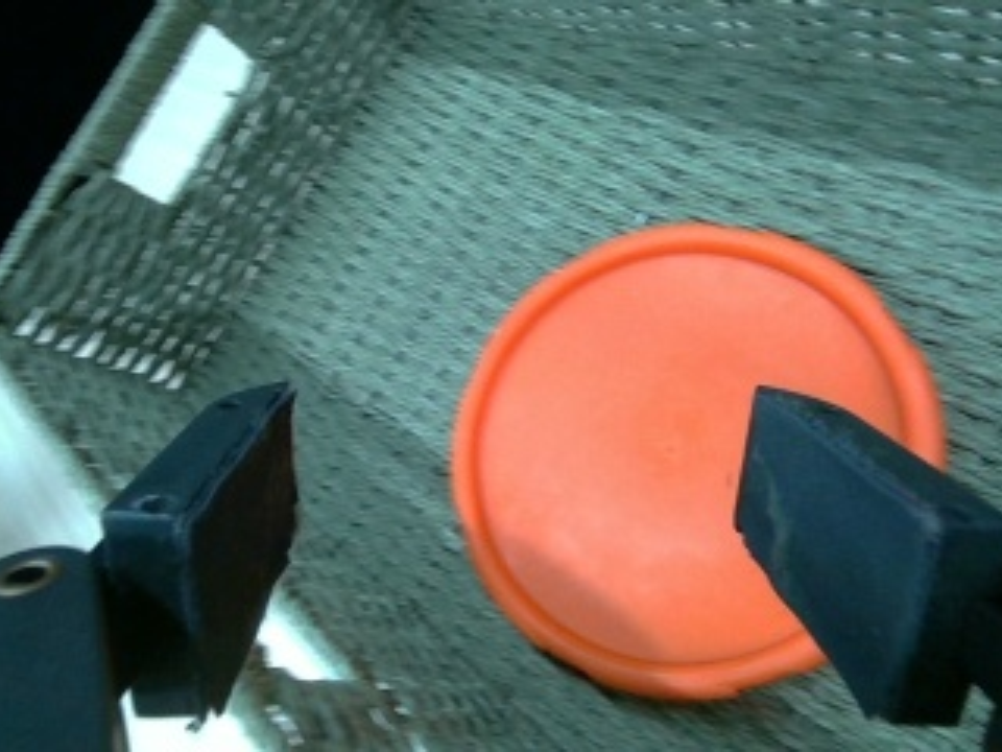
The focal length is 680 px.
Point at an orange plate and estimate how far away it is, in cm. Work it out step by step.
Position in the image: (702, 311)
Edges: (560, 655), (812, 248)
Apparent size = √((812 - 560)² + (655 - 248)²) = 479 px
Actual size ≈ 14.6 cm
Depth = focal length × actual size / apparent size = 680 × 14.6 / 479 = 20.7 cm
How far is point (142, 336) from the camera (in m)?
0.340
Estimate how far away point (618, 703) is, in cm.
20.6
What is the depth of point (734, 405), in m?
0.211
